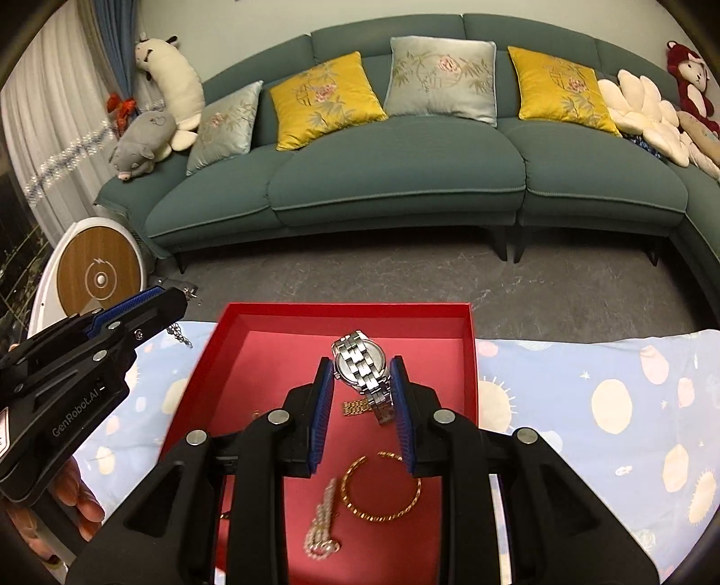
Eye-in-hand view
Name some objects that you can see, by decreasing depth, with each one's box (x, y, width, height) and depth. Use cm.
- silver floral pillow: [186, 81, 77, 95], 95.7 cm
- yellow pillow: [270, 52, 117, 98], 84.0 cm
- silver floral pillow: [383, 36, 114, 90], 73.6 cm
- green sofa: [96, 14, 624, 293], 63.2 cm
- red box: [162, 303, 317, 282], 27.9 cm

